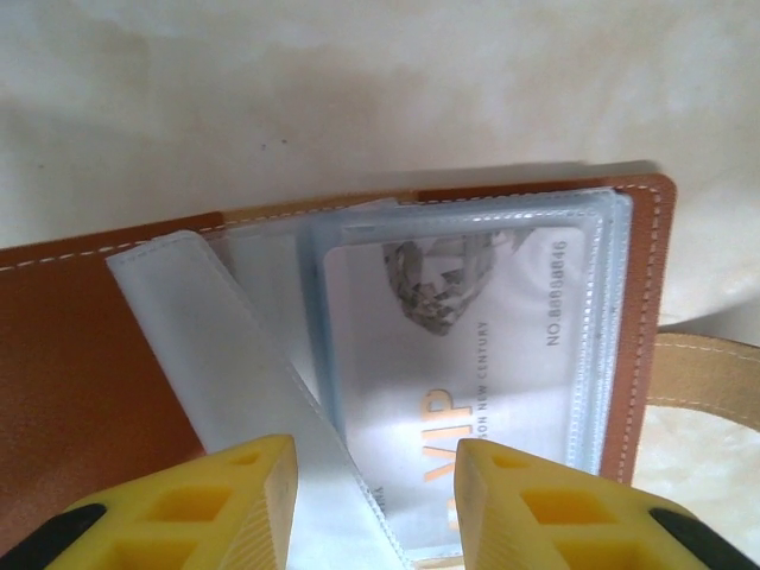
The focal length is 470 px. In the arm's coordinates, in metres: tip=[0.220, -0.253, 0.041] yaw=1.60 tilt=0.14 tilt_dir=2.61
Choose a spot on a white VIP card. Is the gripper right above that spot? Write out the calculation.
White VIP card: at (455, 329)
Spot straight below the gripper: (370, 413)
Offset right in the image: about 0.019 m
Offset up in the image: about 0.021 m
Image right, in the arm's axes = (cos(yaw), sin(yaw)) = (cos(1.60), sin(1.60)) = (-0.029, 1.000)
Image up, in the arm's axes = (-sin(yaw), cos(yaw)) = (-1.000, -0.029)
Move = offset right * image right + offset up * image up = 0.019 * (-0.029, 1.000) + 0.021 * (-1.000, -0.029) = (-0.022, 0.018) m
Goal = tip + move = (0.220, -0.253) + (-0.022, 0.018) = (0.198, -0.235) m
Distance to move = sqrt((-0.022)^2 + 0.018^2) = 0.028 m
Lined up (within 0.02 m)? 0.028 >= 0.02, so no
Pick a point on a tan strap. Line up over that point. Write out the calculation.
Tan strap: at (701, 373)
Spot straight below the gripper: (370, 413)
Offset right in the image: about 0.089 m
Offset up in the image: about 0.002 m
Image right, in the arm's axes = (cos(yaw), sin(yaw)) = (cos(1.60), sin(1.60)) = (-0.029, 1.000)
Image up, in the arm's axes = (-sin(yaw), cos(yaw)) = (-1.000, -0.029)
Move = offset right * image right + offset up * image up = 0.089 * (-0.029, 1.000) + 0.002 * (-1.000, -0.029) = (-0.005, 0.089) m
Goal = tip + move = (0.220, -0.253) + (-0.005, 0.089) = (0.215, -0.164) m
Distance to move = sqrt((-0.005)^2 + 0.089^2) = 0.089 m
Lined up before the move (within 0.02 m)? 0.089 >= 0.02, so no
